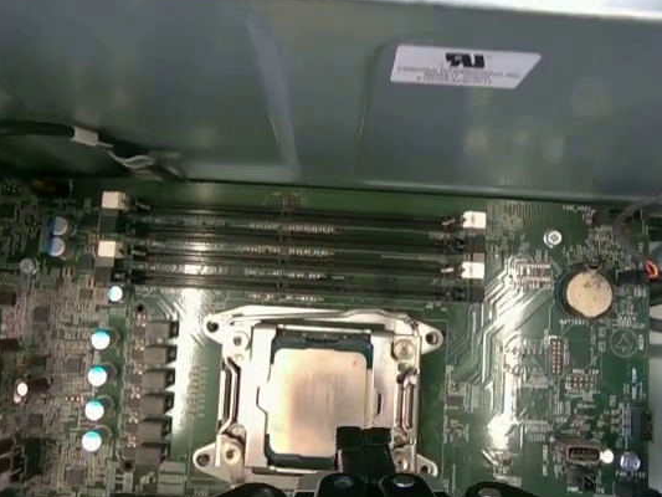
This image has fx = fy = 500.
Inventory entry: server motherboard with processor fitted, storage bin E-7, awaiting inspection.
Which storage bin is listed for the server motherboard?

The server motherboard is listed in storage bin E-7.

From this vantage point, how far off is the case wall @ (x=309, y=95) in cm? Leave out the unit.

12.9

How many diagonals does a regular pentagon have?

A regular pentagon has five diagonals.

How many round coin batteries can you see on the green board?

Just one.

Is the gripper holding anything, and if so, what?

It doesn't appear to hold anything.

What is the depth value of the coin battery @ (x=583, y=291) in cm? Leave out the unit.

20.9

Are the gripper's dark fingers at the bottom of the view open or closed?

The gripper looks closed, with its fingers right next to each other.

